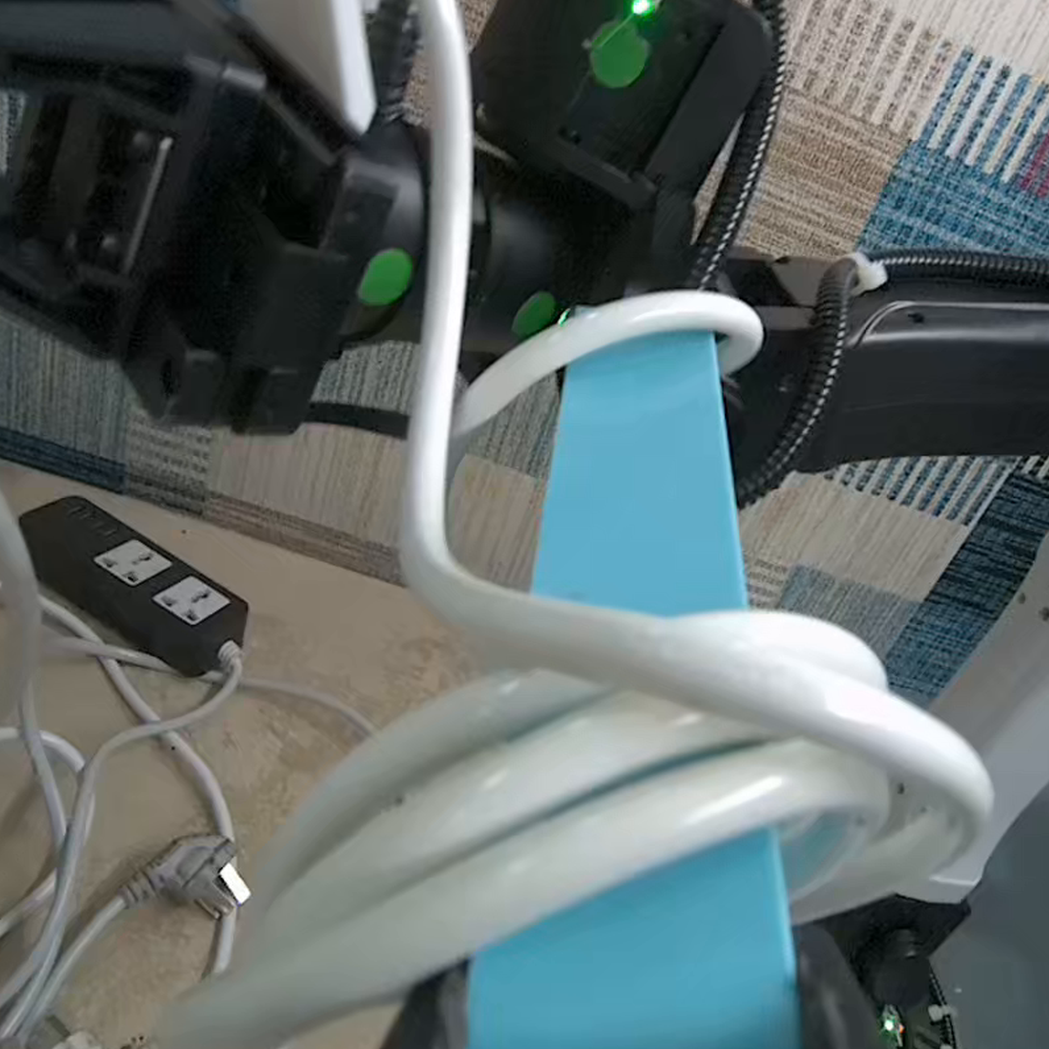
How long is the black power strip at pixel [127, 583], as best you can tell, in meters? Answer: 0.160 meters end to end.
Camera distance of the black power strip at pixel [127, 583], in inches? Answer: That's 22.4 inches.
